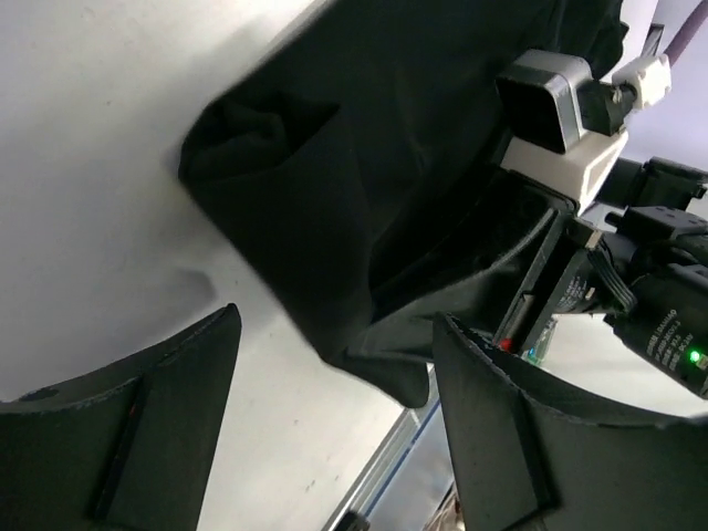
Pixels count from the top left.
[INFO] nearest pick (the surface at (705, 154), the surface at (634, 267)): The surface at (634, 267).
[INFO] depth at the surface at (301, 158): 13 centimeters.
[INFO] extra depth of the surface at (563, 297) over the surface at (49, 495): 18 centimeters.
[INFO] the surface at (249, 40) camera distance: 13 centimeters.
